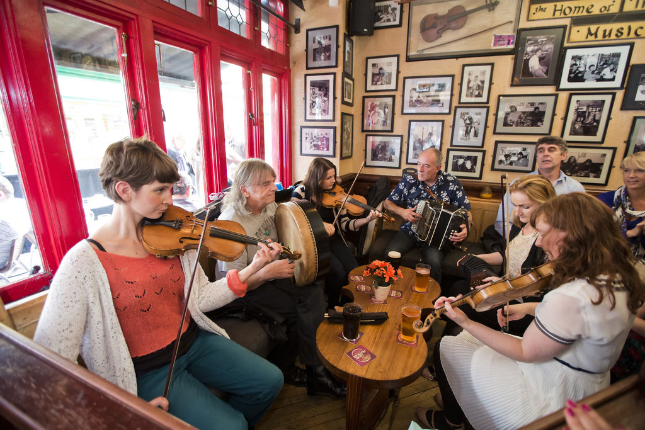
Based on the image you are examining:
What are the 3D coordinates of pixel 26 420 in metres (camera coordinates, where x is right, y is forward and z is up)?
(-0.50, 0.50, -0.34)

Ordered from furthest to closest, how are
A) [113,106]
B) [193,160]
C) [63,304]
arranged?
[193,160] → [113,106] → [63,304]

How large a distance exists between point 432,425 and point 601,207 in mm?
1365

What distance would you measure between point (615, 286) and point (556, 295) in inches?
8.7

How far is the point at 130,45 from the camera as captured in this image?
2.03m

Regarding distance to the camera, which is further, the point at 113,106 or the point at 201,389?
the point at 113,106

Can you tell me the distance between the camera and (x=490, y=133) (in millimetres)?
3732

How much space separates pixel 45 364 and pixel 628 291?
176 cm

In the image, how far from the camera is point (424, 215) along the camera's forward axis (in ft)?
9.80

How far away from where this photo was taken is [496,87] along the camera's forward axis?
3586 millimetres

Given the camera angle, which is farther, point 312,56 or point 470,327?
point 312,56

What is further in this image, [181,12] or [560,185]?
[560,185]

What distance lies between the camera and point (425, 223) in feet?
9.80

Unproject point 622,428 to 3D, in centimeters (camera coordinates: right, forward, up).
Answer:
(48, 48, -34)

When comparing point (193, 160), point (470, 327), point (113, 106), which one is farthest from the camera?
point (193, 160)

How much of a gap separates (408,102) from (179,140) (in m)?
2.90

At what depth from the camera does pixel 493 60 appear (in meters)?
3.52

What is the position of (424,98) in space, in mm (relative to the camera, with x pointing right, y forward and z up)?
(1332, 3898, 1526)

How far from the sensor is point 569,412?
50 centimetres

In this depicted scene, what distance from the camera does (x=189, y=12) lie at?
2400mm

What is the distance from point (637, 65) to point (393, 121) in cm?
253

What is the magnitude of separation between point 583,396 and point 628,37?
12.6 feet

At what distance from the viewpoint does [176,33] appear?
7.64 feet
